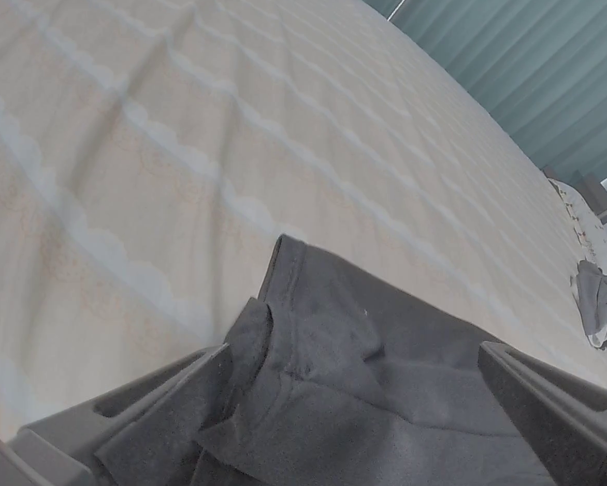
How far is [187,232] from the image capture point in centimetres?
14.6

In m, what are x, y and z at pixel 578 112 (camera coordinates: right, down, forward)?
(1.533, -0.724, 0.915)

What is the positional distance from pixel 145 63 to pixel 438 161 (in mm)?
362

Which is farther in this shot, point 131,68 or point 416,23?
point 416,23

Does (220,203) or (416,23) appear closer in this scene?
(220,203)

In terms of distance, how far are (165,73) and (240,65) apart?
0.253 ft

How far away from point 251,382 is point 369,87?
389mm

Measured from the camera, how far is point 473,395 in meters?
0.160

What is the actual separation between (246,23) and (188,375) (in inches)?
14.65

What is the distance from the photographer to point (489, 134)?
0.673 m

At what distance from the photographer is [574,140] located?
1.034 metres

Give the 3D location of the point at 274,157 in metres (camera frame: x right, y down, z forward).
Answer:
(-0.023, -0.063, 0.197)

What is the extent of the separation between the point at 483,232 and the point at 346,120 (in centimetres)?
23.2

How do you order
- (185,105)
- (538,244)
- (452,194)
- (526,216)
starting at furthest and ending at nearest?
(526,216)
(538,244)
(452,194)
(185,105)

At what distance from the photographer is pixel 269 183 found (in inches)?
7.31

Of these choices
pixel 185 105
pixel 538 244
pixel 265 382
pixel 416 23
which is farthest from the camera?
pixel 416 23

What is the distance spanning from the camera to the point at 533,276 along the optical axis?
0.337 meters

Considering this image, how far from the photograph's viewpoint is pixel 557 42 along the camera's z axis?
74.7 cm

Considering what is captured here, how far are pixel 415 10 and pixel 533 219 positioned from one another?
1248 millimetres

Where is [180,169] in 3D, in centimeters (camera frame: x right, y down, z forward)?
(-7.7, -4.4, 15.9)

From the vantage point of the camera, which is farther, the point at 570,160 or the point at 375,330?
the point at 570,160

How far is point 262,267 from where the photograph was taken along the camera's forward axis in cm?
15.7

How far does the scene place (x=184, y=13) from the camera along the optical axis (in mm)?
226
